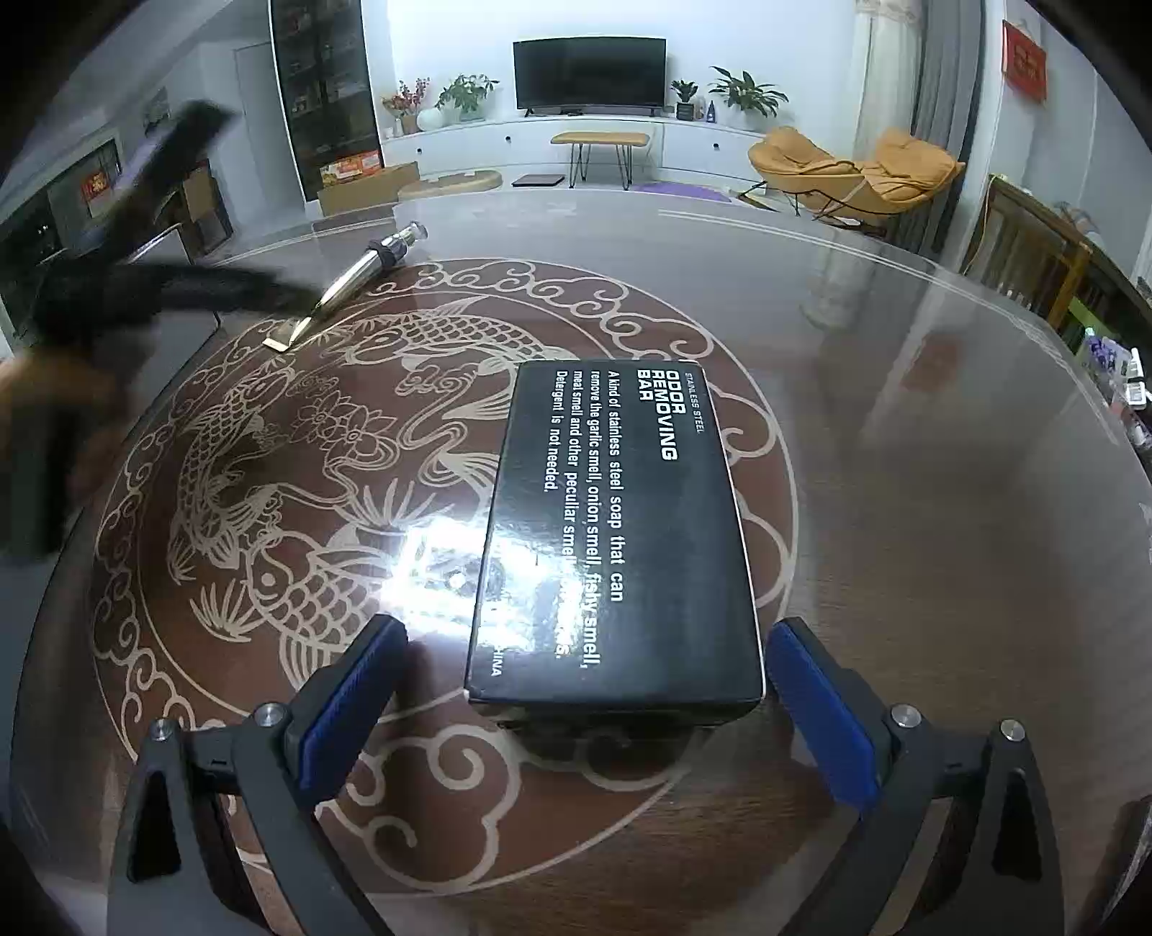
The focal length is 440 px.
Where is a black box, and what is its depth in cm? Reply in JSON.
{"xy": [613, 599], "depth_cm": 8.3}
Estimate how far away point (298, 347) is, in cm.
19.4
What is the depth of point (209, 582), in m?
0.114
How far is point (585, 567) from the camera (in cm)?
8.8
